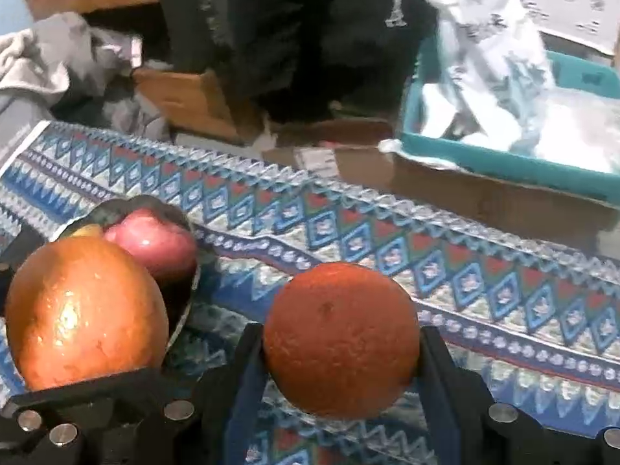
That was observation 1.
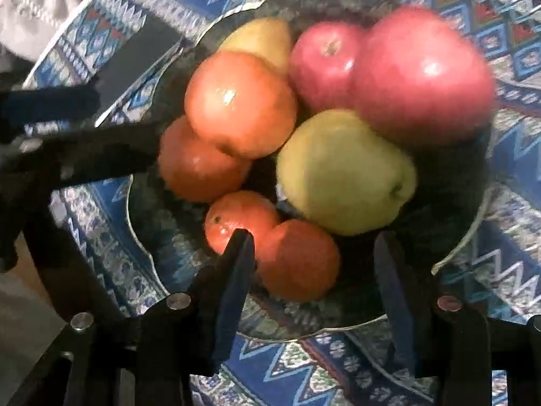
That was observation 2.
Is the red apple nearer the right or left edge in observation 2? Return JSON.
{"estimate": "right"}
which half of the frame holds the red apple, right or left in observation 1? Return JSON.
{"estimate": "left"}
